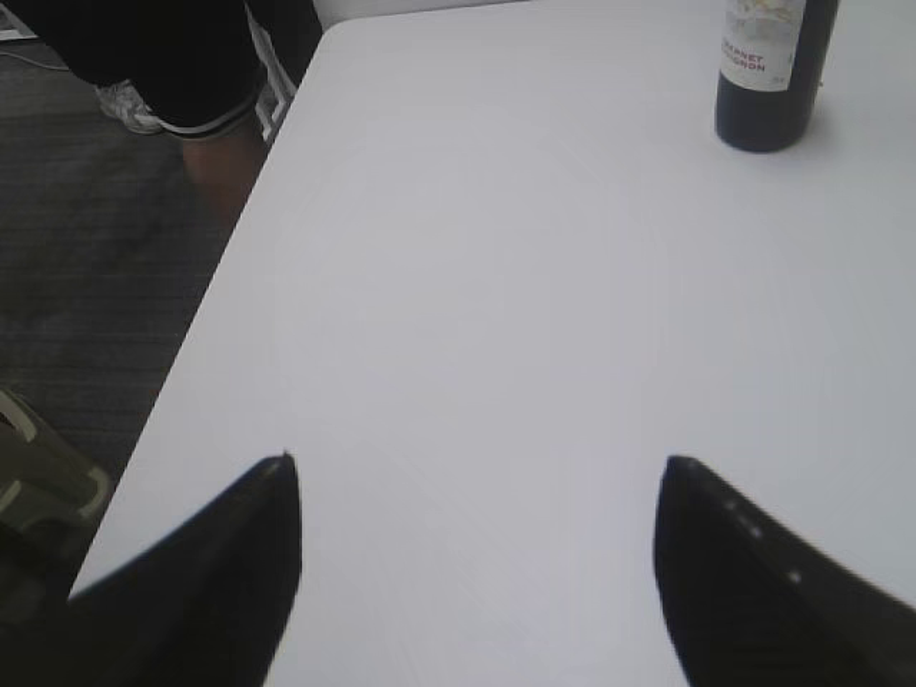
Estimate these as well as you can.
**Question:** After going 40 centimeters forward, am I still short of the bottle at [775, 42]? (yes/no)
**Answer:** no

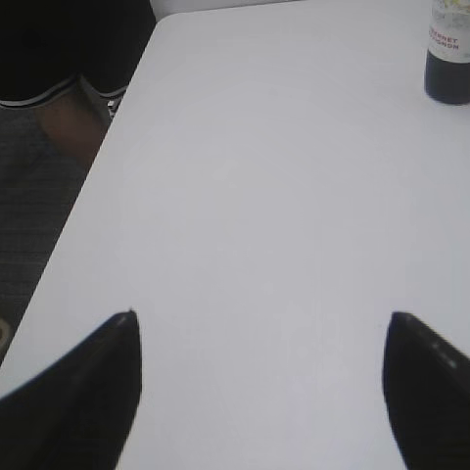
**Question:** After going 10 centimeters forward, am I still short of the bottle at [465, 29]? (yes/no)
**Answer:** yes

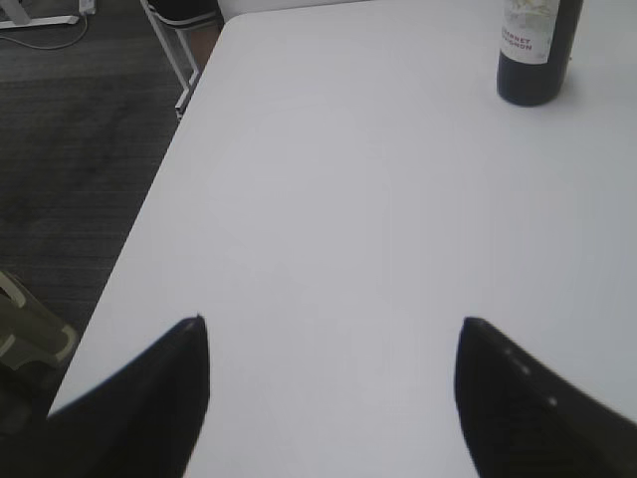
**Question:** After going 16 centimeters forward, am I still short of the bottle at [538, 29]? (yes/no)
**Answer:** yes

